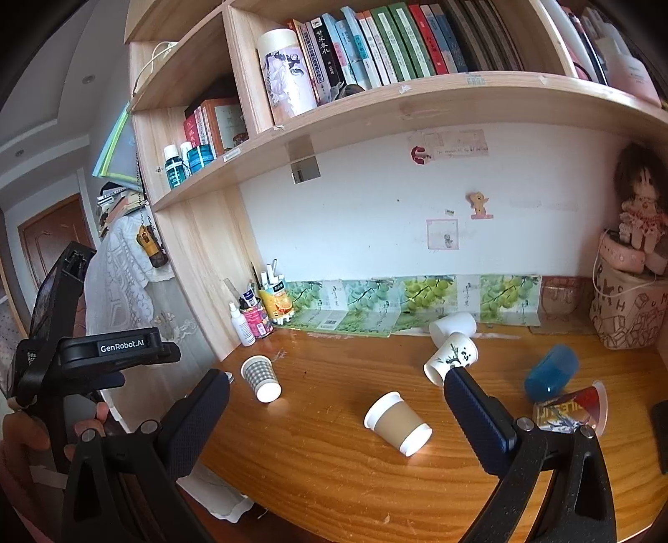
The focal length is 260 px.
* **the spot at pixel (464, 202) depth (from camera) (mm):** 472
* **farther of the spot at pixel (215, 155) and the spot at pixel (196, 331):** spot at pixel (196, 331)
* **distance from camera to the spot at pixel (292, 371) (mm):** 565
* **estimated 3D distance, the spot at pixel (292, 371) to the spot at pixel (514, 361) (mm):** 478
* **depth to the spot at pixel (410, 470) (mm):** 292
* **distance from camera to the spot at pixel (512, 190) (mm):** 408
